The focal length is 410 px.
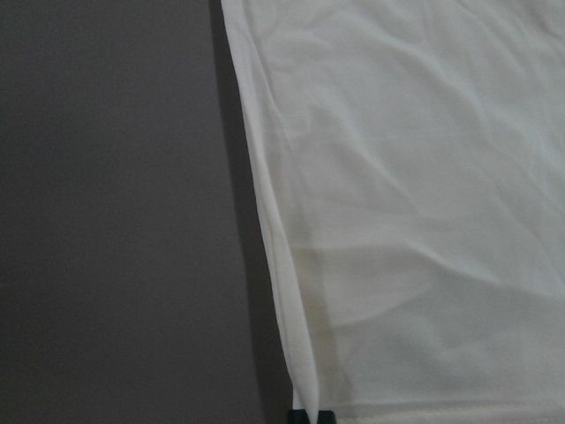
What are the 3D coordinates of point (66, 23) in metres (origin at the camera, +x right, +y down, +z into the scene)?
(-0.094, -0.083, 0.179)

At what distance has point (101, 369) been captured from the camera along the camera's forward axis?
16.0cm

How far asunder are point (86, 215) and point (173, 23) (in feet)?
0.305

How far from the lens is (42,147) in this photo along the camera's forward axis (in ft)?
0.558

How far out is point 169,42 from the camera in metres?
0.182

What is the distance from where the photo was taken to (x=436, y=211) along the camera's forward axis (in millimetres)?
184

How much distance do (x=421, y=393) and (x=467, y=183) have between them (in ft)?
0.310

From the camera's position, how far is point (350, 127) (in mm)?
185

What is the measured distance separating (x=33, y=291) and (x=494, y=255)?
0.640 ft

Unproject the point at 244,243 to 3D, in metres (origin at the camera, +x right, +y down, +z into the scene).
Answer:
(-0.016, 0.012, 0.174)

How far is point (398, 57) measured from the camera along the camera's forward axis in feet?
0.633

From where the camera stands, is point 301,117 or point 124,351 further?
point 301,117

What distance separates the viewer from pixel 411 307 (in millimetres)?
177

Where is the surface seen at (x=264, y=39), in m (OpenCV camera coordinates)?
(-0.008, -0.080, 0.186)

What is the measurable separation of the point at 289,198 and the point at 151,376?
9.1 cm

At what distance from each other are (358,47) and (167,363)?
0.531ft

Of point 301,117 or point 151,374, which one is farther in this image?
point 301,117

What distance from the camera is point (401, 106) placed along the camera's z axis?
7.47 inches

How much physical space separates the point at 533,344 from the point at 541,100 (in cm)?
11.5

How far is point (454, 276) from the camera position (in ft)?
0.594

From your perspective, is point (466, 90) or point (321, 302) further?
point (466, 90)
